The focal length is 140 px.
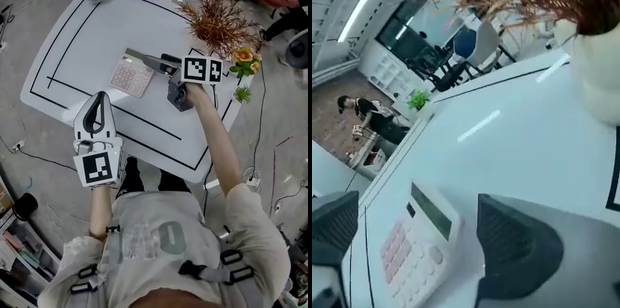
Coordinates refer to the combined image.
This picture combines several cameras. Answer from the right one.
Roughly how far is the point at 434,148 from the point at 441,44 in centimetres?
429.0

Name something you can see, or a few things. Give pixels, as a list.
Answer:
- calculator [417,253]

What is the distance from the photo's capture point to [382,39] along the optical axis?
268.5 centimetres

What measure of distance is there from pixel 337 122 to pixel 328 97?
70.2 centimetres

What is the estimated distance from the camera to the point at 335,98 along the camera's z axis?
6.538ft

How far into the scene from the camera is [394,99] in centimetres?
359.2

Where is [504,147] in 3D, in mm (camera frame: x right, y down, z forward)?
(48, -7, 183)

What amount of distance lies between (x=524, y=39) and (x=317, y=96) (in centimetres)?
407.2

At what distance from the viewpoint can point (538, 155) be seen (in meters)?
0.149

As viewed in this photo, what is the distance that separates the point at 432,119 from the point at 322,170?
5.600ft

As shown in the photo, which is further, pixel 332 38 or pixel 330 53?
pixel 330 53

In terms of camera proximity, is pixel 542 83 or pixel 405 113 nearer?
pixel 542 83

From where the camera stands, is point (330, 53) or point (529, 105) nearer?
point (529, 105)

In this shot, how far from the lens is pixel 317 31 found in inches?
35.05

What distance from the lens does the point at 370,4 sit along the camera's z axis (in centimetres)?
152.2

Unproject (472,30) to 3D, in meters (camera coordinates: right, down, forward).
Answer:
(0.207, -1.598, 1.496)

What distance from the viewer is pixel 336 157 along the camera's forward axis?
1737mm

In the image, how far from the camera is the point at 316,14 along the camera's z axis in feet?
2.004
